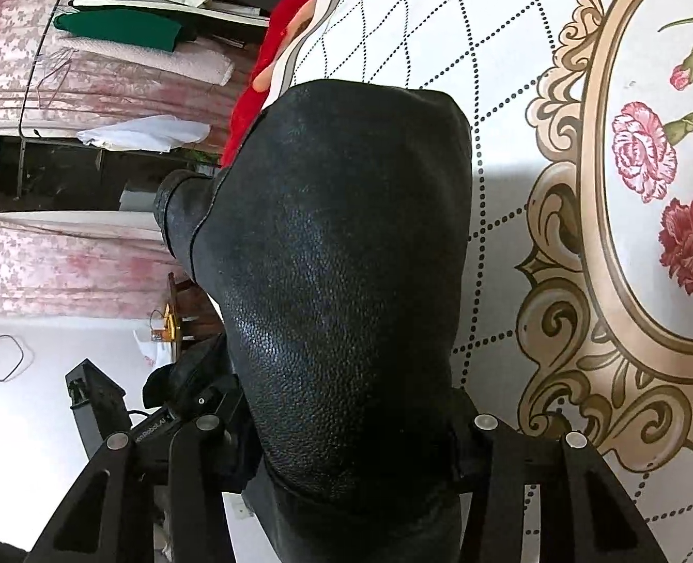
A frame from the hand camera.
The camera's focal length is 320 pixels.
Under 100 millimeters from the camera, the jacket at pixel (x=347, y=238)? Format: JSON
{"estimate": true}
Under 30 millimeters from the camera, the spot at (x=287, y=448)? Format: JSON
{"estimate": false}
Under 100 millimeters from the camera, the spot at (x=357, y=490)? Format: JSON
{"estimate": true}
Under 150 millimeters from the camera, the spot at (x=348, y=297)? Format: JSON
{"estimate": true}
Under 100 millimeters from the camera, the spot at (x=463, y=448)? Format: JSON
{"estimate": true}
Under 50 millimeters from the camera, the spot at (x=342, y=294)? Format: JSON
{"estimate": false}
